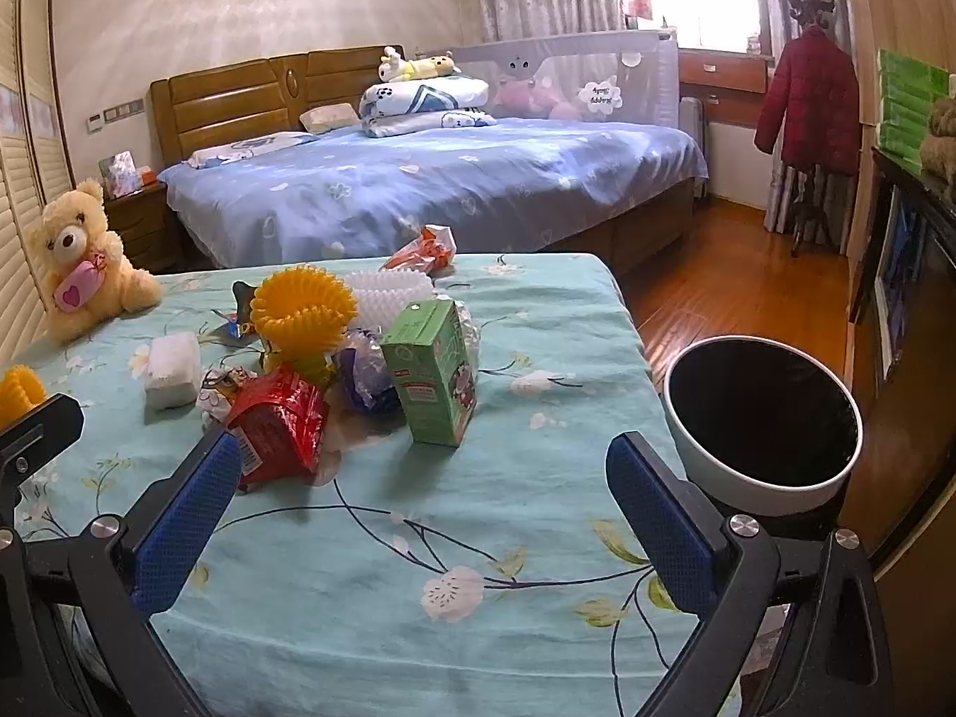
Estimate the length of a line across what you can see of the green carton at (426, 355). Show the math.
Real span: about 9.5 cm
Endpoints: (410, 303), (455, 445)
Apparent span = sqrt((455 - 410)^2 + (445 - 303)^2) = 149 px
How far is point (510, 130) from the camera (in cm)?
154.3
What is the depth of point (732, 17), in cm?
173.7
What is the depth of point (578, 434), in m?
0.27
